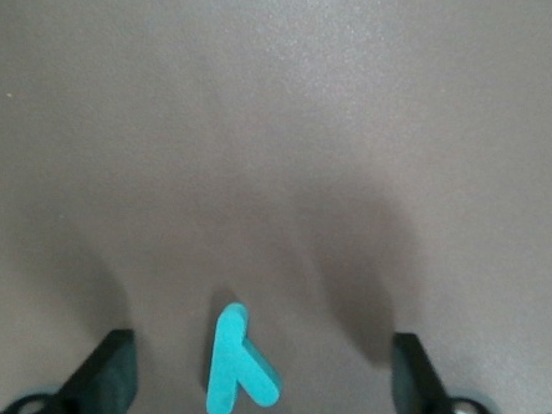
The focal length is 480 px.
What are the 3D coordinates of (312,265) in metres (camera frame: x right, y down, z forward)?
(0.012, 0.019, 0.158)

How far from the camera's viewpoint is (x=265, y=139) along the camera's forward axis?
0.505ft

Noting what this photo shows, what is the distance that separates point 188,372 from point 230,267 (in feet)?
0.12

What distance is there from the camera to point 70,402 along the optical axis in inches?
4.74

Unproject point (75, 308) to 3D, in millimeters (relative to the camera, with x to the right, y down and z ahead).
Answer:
(-66, 33, 164)

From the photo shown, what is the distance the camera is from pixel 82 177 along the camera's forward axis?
15.9 centimetres

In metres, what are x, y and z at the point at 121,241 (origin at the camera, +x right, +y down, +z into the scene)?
(-0.050, 0.011, 0.161)

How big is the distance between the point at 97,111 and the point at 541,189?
14.6cm

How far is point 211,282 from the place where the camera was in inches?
6.31

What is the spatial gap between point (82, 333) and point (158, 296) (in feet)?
0.09

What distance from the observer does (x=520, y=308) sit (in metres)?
0.15

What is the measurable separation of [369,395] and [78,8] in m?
0.16

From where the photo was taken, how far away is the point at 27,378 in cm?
16.8

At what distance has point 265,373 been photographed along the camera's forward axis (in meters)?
0.15

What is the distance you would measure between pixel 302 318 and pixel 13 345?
9.7 cm

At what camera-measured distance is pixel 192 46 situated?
0.15 m

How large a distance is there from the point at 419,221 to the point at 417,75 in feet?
0.15

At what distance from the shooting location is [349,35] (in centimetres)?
14.9
